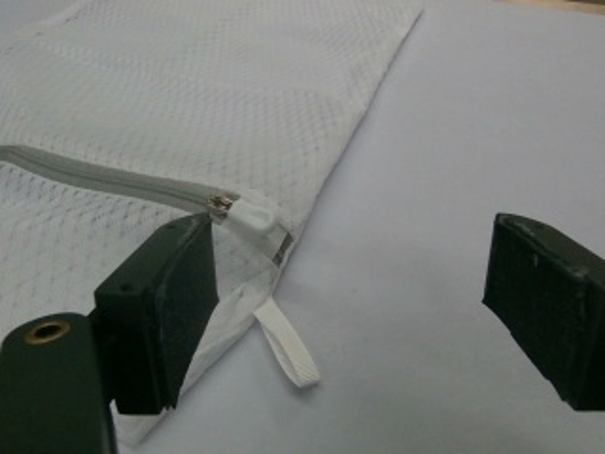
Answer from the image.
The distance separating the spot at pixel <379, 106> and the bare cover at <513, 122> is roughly 0.08 metres.
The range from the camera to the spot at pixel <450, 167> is 0.21 metres.
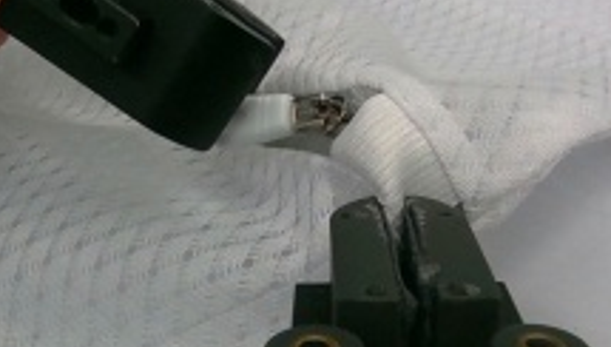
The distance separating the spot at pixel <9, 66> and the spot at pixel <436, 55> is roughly 0.14 metres.
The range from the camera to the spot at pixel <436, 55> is 0.21 metres.
